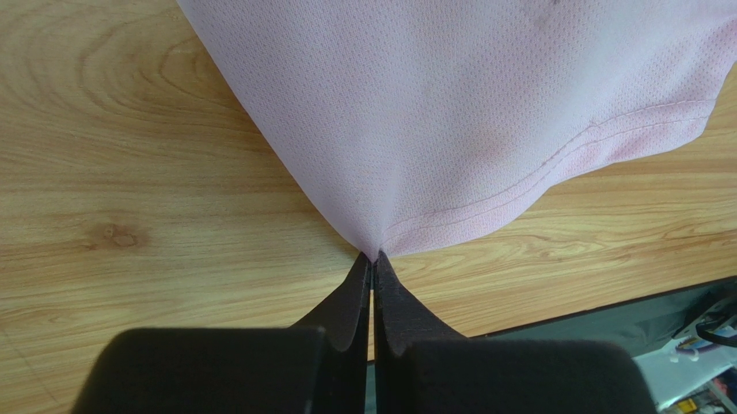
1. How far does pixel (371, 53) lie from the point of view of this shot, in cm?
Estimated at 10cm.
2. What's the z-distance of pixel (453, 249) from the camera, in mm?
I'd estimate 166mm.
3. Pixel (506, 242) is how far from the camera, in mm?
Somewhere near 175mm.
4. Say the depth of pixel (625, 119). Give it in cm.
Pixel (625, 119) sits about 14cm away.
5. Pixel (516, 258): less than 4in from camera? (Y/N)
N
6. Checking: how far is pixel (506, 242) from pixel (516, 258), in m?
About 0.02m, straight-line.
